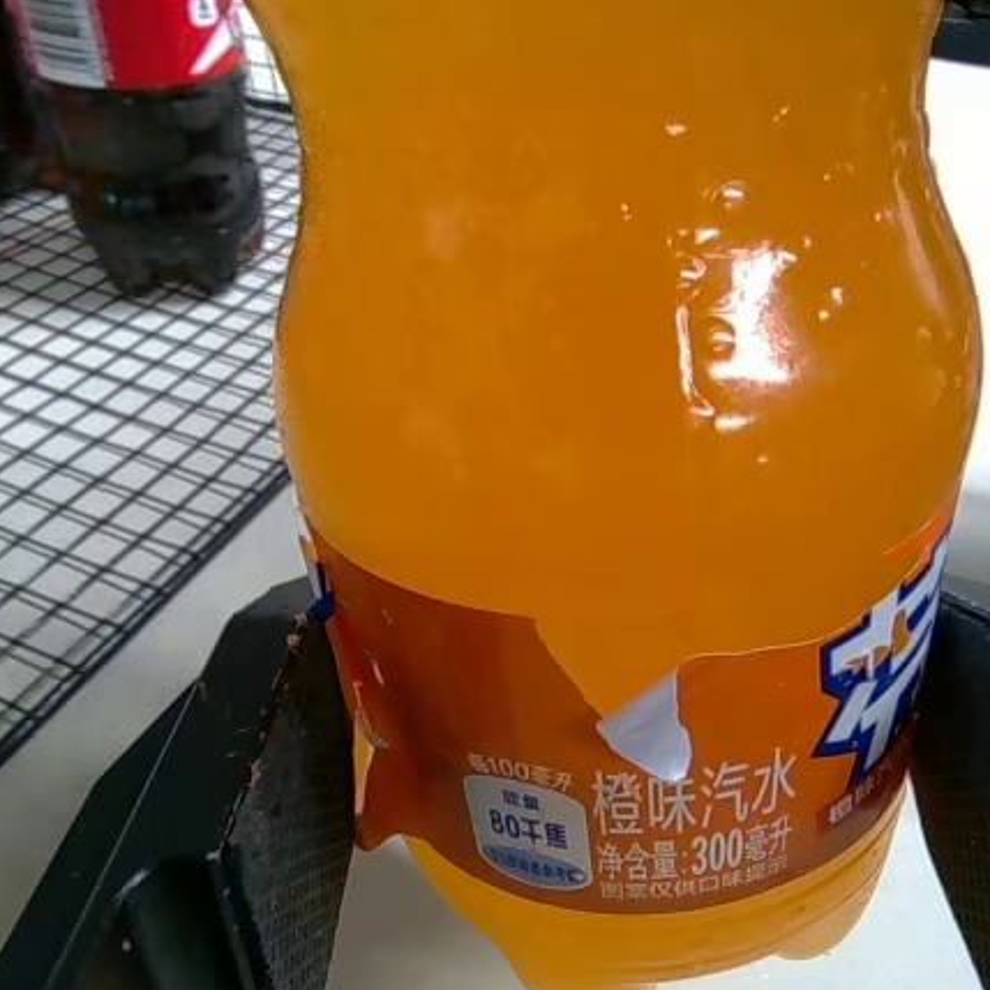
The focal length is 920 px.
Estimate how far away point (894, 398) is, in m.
0.065
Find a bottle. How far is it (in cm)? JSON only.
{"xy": [626, 354], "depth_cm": 6.1}
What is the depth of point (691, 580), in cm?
6.3
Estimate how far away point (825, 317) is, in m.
0.064
